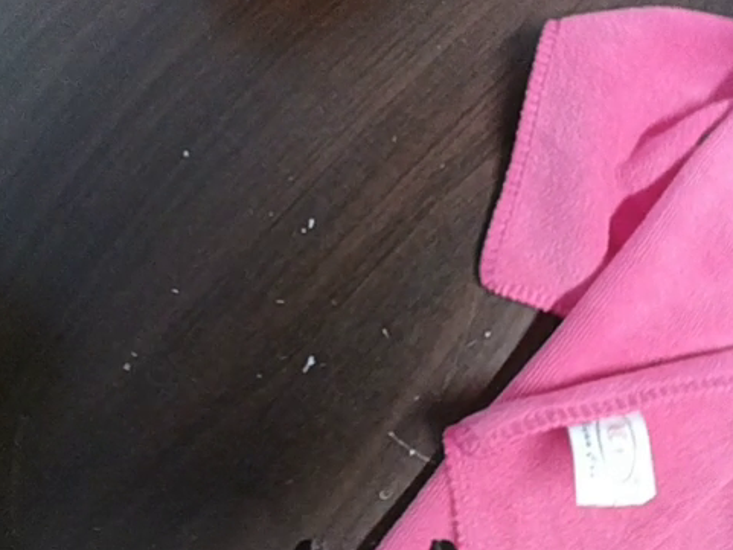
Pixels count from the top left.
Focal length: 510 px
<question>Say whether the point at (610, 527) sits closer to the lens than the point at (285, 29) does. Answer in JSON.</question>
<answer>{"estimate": true}</answer>
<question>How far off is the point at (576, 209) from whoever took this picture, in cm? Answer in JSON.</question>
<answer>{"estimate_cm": 15.6}</answer>
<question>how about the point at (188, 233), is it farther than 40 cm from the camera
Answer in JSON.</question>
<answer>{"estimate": false}</answer>
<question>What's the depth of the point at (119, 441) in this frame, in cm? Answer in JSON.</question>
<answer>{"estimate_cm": 16.9}</answer>
